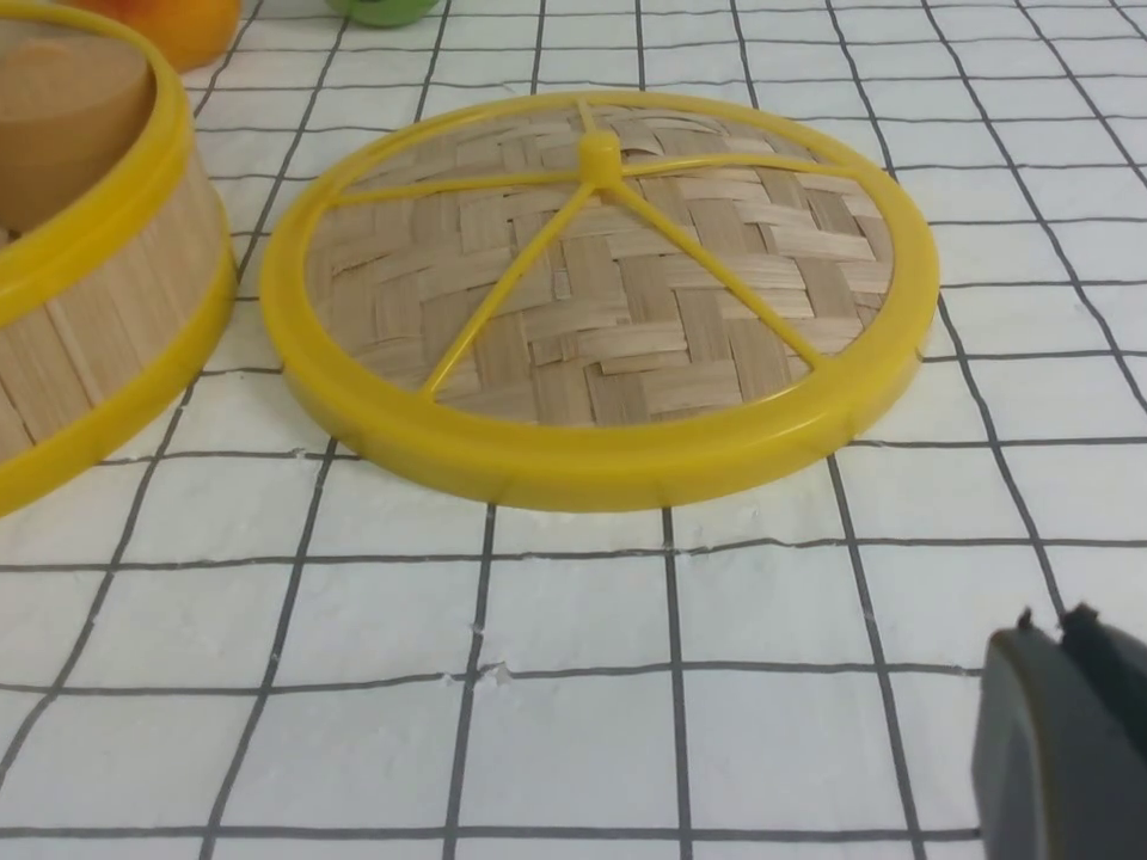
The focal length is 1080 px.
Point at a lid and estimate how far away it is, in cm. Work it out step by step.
Position in the image: (597, 298)
Edges: (262, 301), (937, 301)
Apparent size = 937 - 262 = 675 px
Actual size ≈ 21.6 cm
Distance = focal length * actual size / apparent size = 1080 * 21.6 / 675 = 34.6 cm
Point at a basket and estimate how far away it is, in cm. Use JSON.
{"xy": [24, 346], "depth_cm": 29.0}
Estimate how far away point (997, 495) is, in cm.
30.4
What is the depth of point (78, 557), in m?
0.296
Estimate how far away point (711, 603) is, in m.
0.280
